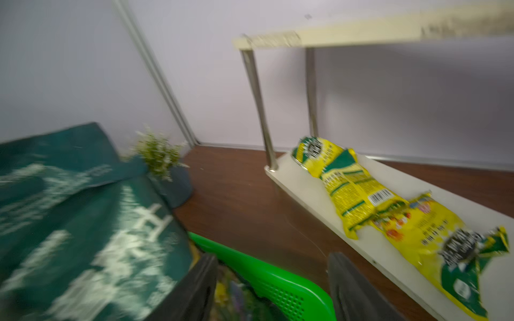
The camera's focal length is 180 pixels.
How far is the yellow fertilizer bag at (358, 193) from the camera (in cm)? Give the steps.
Actual size ≈ 12.3 cm
Endpoints: (334, 159), (374, 216)
Size in pixels = sqrt((374 - 334)^2 + (216 - 159)^2) = 70 px
Depth = focal length * actual size / size in pixels = 180 * 12.3 / 70 = 31.6 cm
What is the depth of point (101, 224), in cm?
16.0
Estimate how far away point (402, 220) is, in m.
0.28
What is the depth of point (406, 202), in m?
0.29
